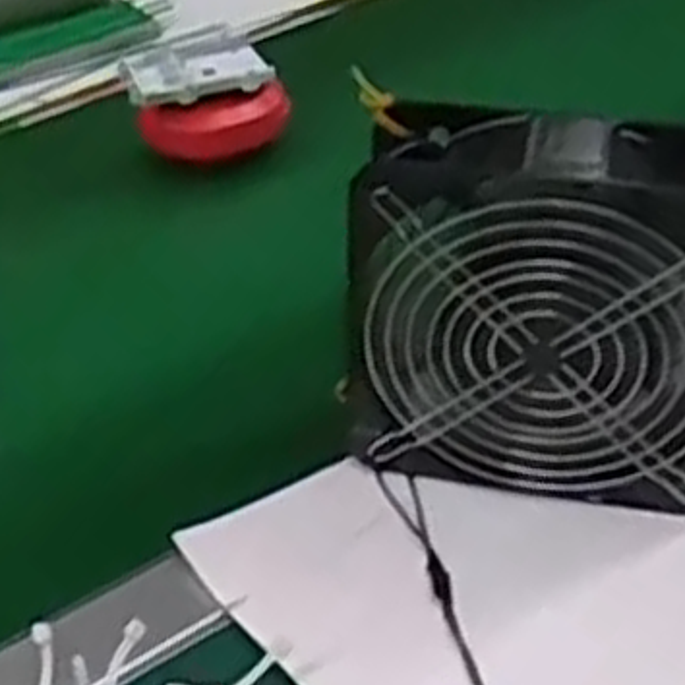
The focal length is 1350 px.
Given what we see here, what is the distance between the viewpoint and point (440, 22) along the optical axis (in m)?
1.111

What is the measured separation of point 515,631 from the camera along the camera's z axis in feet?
1.649

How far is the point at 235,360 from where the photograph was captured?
2.643ft

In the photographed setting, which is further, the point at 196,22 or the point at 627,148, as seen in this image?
the point at 196,22

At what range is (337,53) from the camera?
3.536ft

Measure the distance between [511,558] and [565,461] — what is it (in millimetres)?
46

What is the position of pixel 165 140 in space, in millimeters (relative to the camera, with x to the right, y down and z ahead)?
(-106, -121, 799)

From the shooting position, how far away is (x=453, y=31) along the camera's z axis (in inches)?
44.09

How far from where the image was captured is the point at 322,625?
498 mm

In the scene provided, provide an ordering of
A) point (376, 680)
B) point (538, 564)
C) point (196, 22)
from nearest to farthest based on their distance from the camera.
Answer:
1. point (376, 680)
2. point (538, 564)
3. point (196, 22)

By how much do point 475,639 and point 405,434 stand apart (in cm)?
9.3

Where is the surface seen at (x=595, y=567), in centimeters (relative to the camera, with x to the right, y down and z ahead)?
(9.7, 8.7, 53.3)

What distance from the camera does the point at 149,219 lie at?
2.655ft

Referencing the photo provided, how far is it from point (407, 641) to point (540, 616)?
0.052 metres

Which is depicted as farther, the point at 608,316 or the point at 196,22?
the point at 196,22

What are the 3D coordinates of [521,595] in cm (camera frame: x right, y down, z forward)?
(6.6, 9.4, 51.4)

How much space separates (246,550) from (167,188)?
33.8 centimetres

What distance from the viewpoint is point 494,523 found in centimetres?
54.7

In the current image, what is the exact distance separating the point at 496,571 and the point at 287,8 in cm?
56.0

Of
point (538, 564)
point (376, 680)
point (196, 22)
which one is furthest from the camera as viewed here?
point (196, 22)

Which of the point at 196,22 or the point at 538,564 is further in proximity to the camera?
the point at 196,22

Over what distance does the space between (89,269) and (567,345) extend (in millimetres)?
384

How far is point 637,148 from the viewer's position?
0.498 m
